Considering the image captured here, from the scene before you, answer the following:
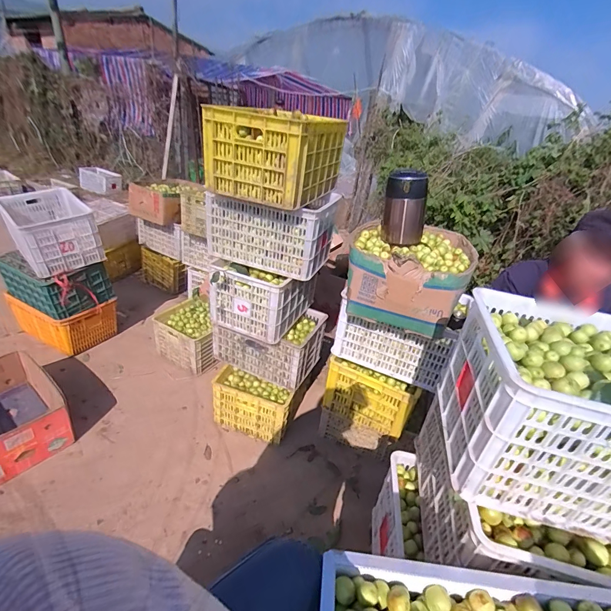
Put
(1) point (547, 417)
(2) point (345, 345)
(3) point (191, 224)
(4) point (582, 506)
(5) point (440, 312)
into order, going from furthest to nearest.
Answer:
(3) point (191, 224) → (2) point (345, 345) → (5) point (440, 312) → (4) point (582, 506) → (1) point (547, 417)

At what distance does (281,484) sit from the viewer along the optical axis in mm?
1544

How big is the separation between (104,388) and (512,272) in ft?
6.978

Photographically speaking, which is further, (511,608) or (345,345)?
(345,345)

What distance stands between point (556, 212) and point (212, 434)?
8.092ft

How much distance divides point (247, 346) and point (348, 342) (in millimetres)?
523

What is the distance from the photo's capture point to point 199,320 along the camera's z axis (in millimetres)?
2244

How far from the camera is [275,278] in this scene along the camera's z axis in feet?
4.839

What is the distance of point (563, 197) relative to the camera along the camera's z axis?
2.269 metres

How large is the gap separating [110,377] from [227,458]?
924 mm

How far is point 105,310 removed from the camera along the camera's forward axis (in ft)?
7.230

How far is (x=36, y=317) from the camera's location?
2128mm

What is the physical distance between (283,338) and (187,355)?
0.801m

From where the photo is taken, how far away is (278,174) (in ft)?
3.840

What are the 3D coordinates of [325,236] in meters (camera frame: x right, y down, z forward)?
(0.086, -0.292, 1.496)

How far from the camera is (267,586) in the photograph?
1.786 ft

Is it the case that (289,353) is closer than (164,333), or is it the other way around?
(289,353)

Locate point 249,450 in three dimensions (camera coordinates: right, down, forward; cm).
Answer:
(-26.4, 68.8, 168.1)

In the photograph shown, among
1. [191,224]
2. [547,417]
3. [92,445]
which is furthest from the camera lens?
[191,224]

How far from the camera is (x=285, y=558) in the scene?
0.565 m

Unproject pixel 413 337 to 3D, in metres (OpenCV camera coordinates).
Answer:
(0.401, 0.119, 1.314)

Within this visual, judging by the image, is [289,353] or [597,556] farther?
[289,353]

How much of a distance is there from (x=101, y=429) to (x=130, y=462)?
26.7 centimetres
